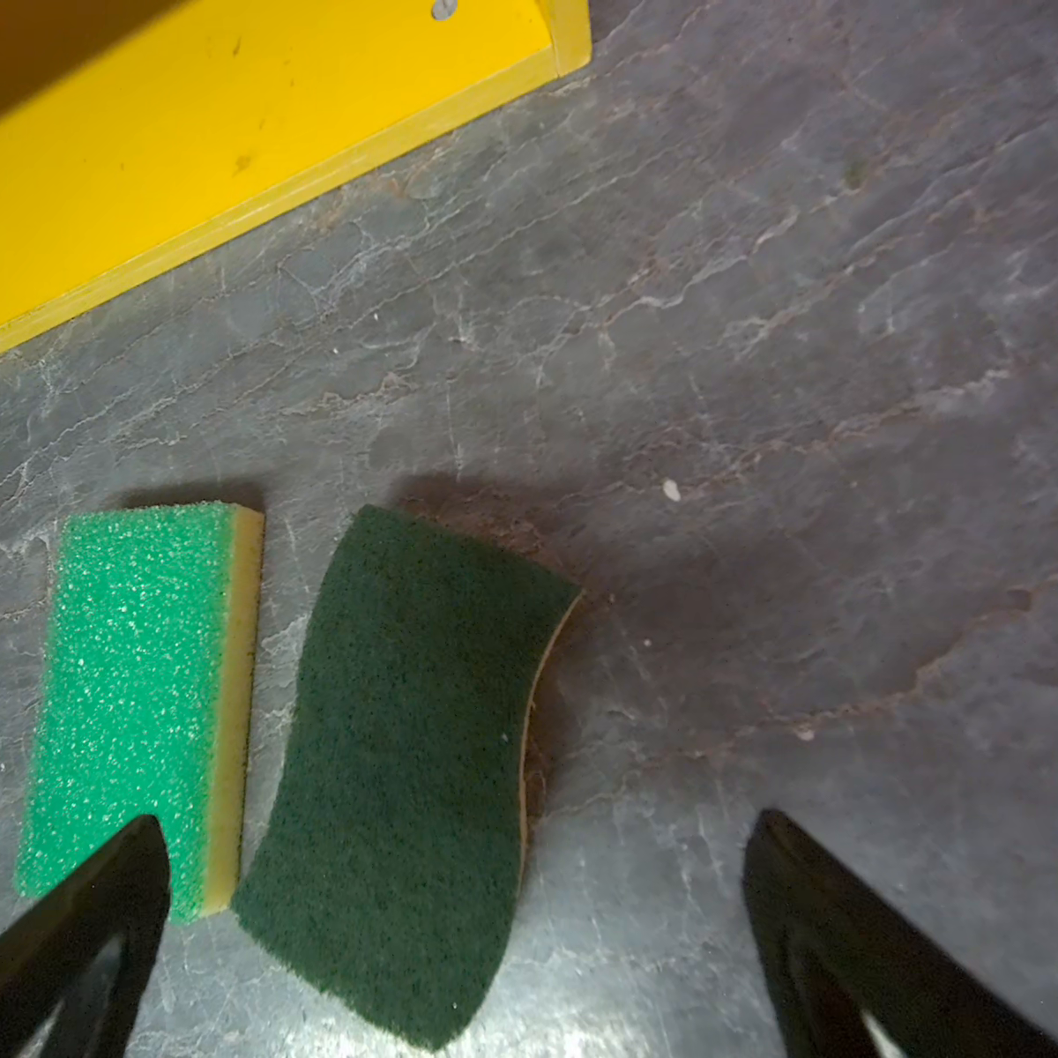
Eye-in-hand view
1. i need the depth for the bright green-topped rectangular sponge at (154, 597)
About 19.0 cm from the camera.
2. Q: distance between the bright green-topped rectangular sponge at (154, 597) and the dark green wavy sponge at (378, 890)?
Close to 10.8 cm.
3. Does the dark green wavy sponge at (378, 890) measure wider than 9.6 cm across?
no
